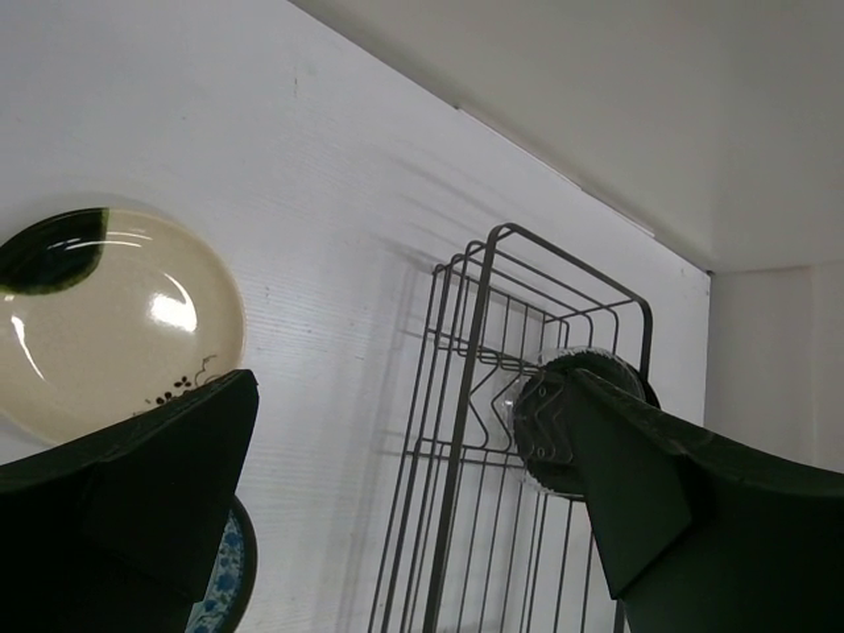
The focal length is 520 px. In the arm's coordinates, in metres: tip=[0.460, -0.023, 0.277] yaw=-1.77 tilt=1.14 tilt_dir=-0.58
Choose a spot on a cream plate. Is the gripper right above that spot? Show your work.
Cream plate: pixel (121, 309)
Where the gripper would land: (175, 382)
Gap right in the picture ≈ -0.035 m
Gap up in the picture ≈ 0.047 m
Picture right, in the arm's axes = (cos(yaw), sin(yaw)) = (cos(-1.77), sin(-1.77)) = (-0.198, -0.980)
Picture up, in the arm's axes = (-sin(yaw), cos(yaw)) = (0.980, -0.198)
Move = gap right × picture right + gap up × picture up = -0.035 × (-0.198, -0.980) + 0.047 × (0.980, -0.198) = (0.053, 0.025) m
New position = tip + move = (0.460, -0.023) + (0.053, 0.025) = (0.513, 0.002) m
Length of the move = √(0.053² + 0.025²) = 0.059 m
Lined up (within 0.02 m)? 0.059 ≥ 0.02, so no
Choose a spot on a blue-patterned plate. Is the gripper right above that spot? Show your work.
Blue-patterned plate: pixel (218, 613)
Where the gripper would land: (175, 382)
Gap right in the picture ≈ 0.034 m
Gap up in the picture ≈ -0.158 m
Picture right, in the arm's axes = (cos(yaw), sin(yaw)) = (cos(-1.77), sin(-1.77)) = (-0.198, -0.980)
Picture up, in the arm's axes = (-sin(yaw), cos(yaw)) = (0.980, -0.198)
Move = gap right × picture right + gap up × picture up = 0.034 × (-0.198, -0.980) + (-0.158) × (0.980, -0.198) = (-0.162, -0.002) m
New position = tip + move = (0.460, -0.023) + (-0.162, -0.002) = (0.298, -0.025) m
Length of the move = √((-0.162)² + (-0.002)²) = 0.162 m
Lined up (within 0.02 m)? 0.162 ≥ 0.02, so no
